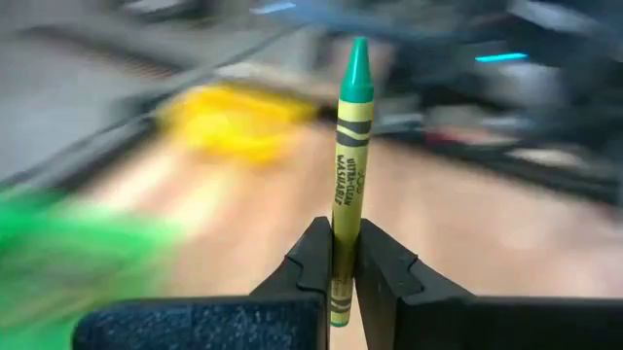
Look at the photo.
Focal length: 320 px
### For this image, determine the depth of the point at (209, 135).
Roughly 0.392 metres.

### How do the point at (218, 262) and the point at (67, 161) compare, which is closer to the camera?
The point at (218, 262).

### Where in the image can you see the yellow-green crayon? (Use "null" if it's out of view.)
(349, 156)

